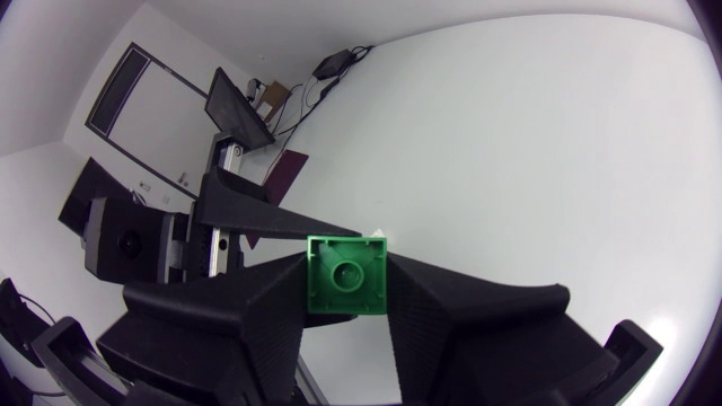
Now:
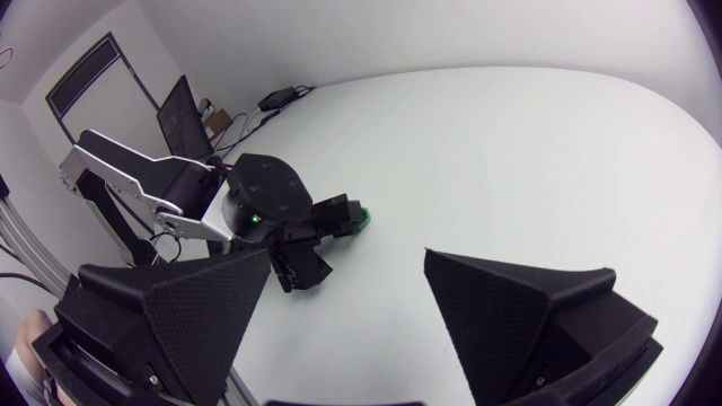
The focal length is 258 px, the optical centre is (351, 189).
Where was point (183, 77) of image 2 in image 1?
[219, 69]
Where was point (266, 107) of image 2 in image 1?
[323, 76]
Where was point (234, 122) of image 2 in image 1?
[292, 93]
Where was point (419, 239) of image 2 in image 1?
hidden
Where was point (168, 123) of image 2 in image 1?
[218, 114]
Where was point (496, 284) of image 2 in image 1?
on the gripper
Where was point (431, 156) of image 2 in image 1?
[554, 156]
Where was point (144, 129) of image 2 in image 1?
[194, 120]
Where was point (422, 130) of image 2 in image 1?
[533, 111]
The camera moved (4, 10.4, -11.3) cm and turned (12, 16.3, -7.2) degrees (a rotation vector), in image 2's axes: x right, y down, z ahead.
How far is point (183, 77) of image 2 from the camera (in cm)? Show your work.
Match in image 1: (219, 69)
Lens distortion: too large to triangulate
Depth: about 82.4 cm
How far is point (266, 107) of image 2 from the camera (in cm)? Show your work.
Match in image 1: (323, 76)
Lens distortion: too large to triangulate
Depth: about 124.7 cm
